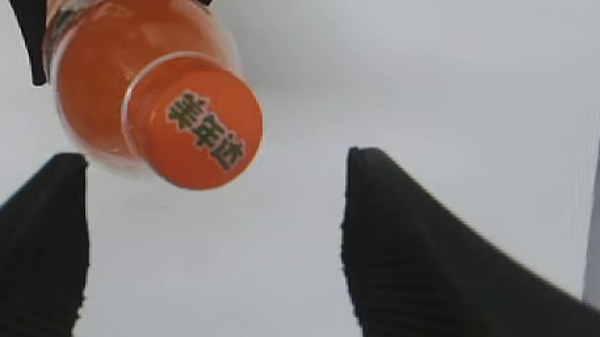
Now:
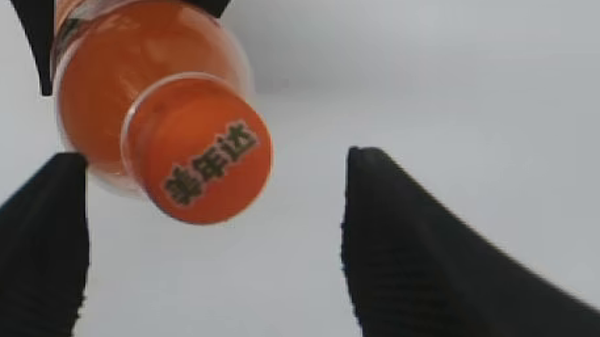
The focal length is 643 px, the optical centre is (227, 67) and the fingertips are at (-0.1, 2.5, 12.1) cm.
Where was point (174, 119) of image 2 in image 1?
[170, 93]
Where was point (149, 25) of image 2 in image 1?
[141, 12]
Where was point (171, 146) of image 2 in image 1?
[168, 116]
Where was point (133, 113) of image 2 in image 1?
[130, 92]
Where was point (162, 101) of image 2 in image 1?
[157, 78]
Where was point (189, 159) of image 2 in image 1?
[186, 127]
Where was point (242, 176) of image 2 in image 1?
[234, 144]
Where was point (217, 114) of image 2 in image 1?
[210, 88]
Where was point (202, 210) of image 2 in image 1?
[198, 175]
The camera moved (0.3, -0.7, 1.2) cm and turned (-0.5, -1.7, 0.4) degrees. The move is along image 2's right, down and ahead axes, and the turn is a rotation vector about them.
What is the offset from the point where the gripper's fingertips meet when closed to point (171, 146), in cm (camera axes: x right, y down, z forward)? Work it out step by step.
In image 1: (168, 116)
Lens distortion: small
With the camera's turn undone = (168, 116) rotated by (0.5, 1.7, -0.4) degrees = (188, 111)
Shift in y = 111 - 146 = -35 px
Pixels from centre = 111 - 67 = 44 px
Depth = (focal length × move down - pixels from centre × move ahead) / shift = (643 × (-0.7) - 44 × 1.2) / (-35) = (-450.1 - 52.8) / (-35) = -502.9 / (-35) = 14.4 cm
Right of the camera = (x - centre x) × depth / focal length = (171 - 227) × 14.4 / 643 = -1.3 cm
Down from the camera = (y - centre y) × depth / focal length = (146 - 67) × 14.4 / 643 = 1.8 cm
From the fingertips = (right, down, depth) - fingertips = (-1.3, 1.8, 14.4) - (-0.1, 2.5, 12.1) = (-1.2, -0.7, 2.3) cm
Between the fingers? no
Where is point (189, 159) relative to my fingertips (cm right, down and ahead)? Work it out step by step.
In image 1: (186, 127)
Lens distortion: small
With the camera's turn undone = (186, 127) rotated by (0.5, 1.7, -0.4) degrees = (206, 121)
Shift in y = 121 - 159 = -38 px
Pixels from centre = 121 - 67 = 54 px
Depth = (focal length × move down - pixels from centre × move ahead) / shift = (643 × (-0.7) - 54 × 1.2) / (-38) = (-450.1 - 64.8) / (-38) = -514.9 / (-38) = 13.5 cm
Right of the camera = (x - centre x) × depth / focal length = (189 - 227) × 13.5 / 643 = -0.8 cm
Down from the camera = (y - centre y) × depth / focal length = (159 - 67) × 13.5 / 643 = 1.9 cm
From the fingertips = (right, down, depth) - fingertips = (-0.8, 1.9, 13.5) - (-0.1, 2.5, 12.1) = (-0.7, -0.6, 1.4) cm
Between the fingers? no
